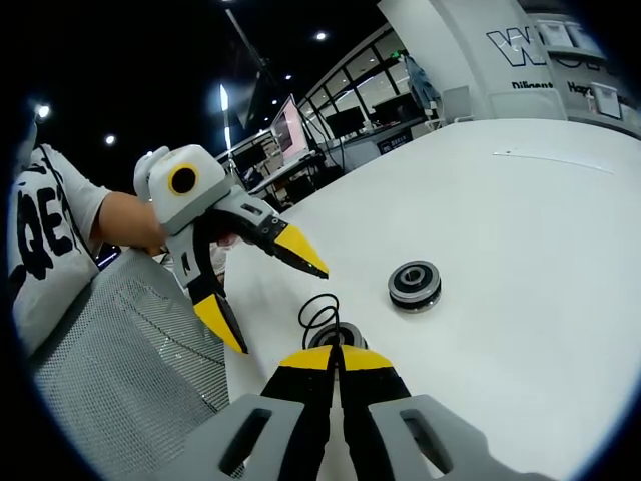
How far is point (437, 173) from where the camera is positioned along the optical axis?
35.6cm

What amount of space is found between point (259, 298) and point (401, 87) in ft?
11.94

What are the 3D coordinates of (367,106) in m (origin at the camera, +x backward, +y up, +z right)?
(-3.239, 2.559, 0.681)

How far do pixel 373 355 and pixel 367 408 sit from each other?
0.04 m

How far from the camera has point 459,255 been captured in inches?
6.73

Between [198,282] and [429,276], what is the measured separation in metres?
0.18

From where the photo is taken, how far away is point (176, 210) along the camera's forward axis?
5.77 inches

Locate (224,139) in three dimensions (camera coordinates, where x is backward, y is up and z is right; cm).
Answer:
(-369.9, 226.7, -222.6)

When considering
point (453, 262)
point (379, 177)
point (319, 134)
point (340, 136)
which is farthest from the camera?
point (319, 134)

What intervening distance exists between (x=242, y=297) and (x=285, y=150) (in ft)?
2.54

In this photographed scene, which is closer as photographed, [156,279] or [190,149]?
[190,149]

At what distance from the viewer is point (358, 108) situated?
226.6 cm

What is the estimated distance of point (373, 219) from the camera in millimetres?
315

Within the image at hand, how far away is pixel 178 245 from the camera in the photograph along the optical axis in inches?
6.21

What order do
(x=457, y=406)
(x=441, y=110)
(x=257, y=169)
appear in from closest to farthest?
(x=457, y=406)
(x=441, y=110)
(x=257, y=169)

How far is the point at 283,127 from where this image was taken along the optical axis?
802 millimetres

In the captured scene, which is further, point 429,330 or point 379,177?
point 379,177

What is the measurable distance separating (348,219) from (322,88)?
15.046ft

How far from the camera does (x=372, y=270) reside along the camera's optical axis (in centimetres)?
21.7

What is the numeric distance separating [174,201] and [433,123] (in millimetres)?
2458

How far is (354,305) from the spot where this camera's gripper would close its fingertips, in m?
0.06

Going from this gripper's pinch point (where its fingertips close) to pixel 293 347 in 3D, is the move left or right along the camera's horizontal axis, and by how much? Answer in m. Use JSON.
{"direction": "left", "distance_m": 0.036}

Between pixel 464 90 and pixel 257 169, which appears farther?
pixel 257 169

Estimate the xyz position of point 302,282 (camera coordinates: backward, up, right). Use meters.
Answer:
(-0.260, -0.044, -0.033)

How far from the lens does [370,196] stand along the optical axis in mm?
406

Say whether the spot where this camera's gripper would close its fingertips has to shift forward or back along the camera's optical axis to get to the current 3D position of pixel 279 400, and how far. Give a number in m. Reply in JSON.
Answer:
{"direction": "back", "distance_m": 0.072}

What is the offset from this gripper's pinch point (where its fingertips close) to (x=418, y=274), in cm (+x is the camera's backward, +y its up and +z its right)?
(-3.0, 4.0, 6.5)
